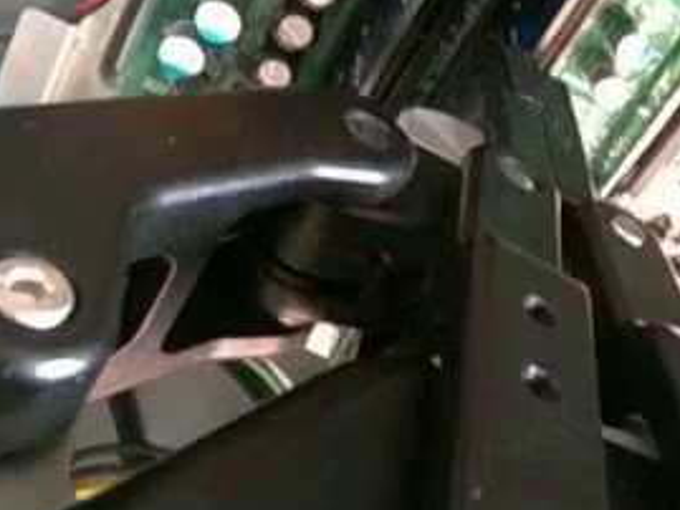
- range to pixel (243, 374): 23.2 cm
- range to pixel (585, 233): 12.5 cm
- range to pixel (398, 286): 11.8 cm
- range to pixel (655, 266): 12.1 cm
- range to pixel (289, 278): 11.5 cm
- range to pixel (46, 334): 7.3 cm
